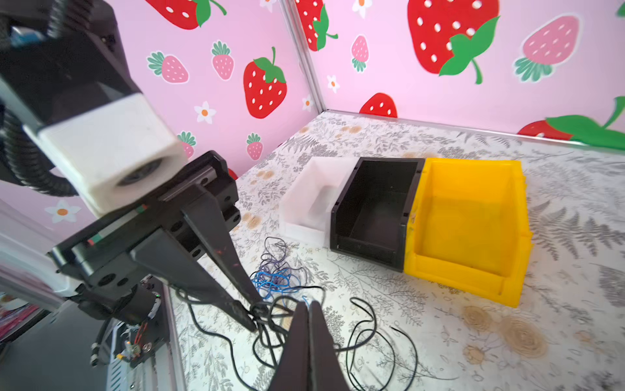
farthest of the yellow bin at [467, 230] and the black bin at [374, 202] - The black bin.
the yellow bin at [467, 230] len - 18 centimeters.
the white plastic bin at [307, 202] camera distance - 50 centimeters.
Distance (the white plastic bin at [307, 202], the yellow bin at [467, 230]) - 30 centimeters.
